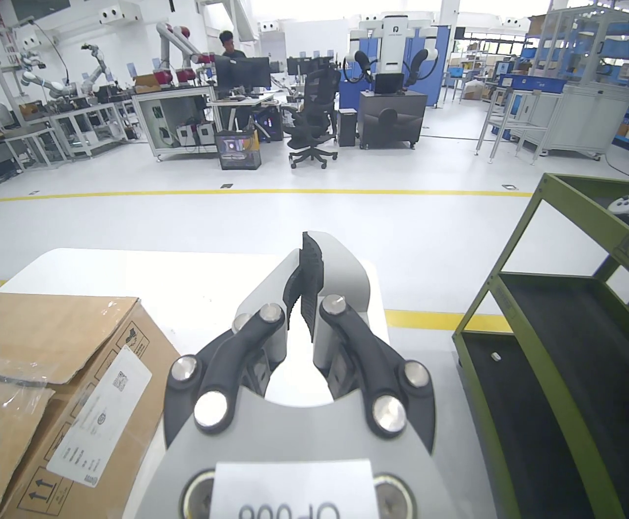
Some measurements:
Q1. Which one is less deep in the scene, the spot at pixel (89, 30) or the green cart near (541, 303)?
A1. the green cart near (541, 303)

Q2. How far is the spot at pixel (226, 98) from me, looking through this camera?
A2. 294 cm

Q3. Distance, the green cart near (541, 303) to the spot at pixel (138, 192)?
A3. 331 cm

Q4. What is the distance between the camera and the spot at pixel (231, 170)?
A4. 298 cm

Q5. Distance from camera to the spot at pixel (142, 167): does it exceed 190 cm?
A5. yes

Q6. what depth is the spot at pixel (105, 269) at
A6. 61 cm

